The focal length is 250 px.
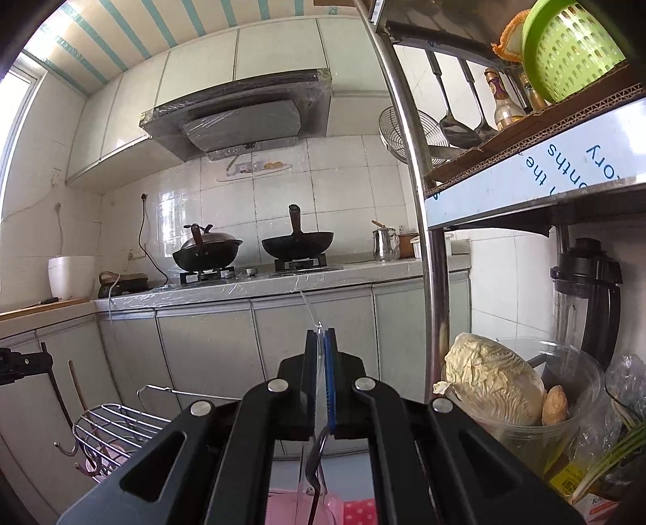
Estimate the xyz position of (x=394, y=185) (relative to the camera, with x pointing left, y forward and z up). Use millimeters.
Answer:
(-418, 1319, 511)

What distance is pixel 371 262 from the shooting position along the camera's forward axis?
3.290ft

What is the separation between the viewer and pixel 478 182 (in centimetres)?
18.7

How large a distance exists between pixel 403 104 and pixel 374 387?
0.388 metres

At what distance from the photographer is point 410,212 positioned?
50.22 inches

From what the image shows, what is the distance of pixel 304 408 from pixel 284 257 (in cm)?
96.9

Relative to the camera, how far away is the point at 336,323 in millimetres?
782

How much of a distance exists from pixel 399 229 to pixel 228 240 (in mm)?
898

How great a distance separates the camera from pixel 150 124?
78.3 cm

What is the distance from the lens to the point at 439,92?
27.21 inches

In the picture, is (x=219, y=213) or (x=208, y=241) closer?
(x=208, y=241)

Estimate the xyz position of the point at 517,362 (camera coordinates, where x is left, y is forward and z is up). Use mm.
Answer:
(-253, 232, -113)

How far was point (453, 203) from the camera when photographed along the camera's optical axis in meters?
0.237

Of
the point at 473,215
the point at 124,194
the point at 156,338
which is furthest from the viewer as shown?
the point at 124,194

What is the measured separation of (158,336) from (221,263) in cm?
42.1

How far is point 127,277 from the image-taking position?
979mm

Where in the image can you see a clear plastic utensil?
(320,351)

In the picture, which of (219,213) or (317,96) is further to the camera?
(219,213)
